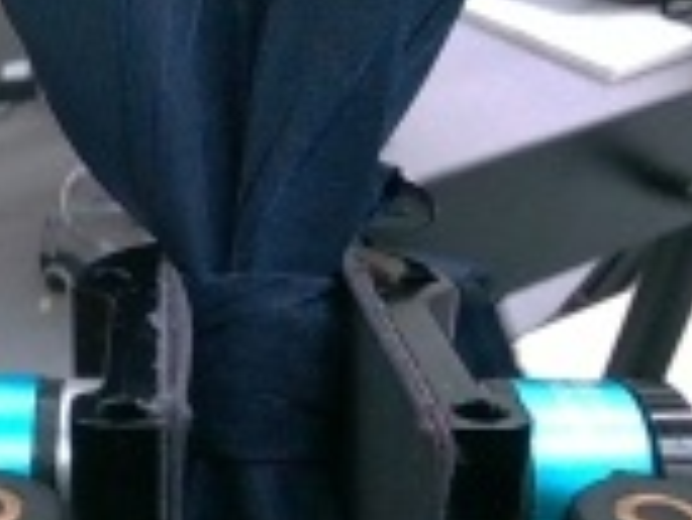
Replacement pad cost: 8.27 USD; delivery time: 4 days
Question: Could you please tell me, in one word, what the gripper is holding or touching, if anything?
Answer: Fabric

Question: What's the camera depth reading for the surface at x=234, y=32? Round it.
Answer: Estimated at 9 centimetres.

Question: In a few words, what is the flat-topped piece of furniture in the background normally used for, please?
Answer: Working or putting things on

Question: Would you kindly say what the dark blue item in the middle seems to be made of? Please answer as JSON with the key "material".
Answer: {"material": "fabric"}

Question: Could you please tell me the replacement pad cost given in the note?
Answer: The replacement pad cost is 8.27 USD.

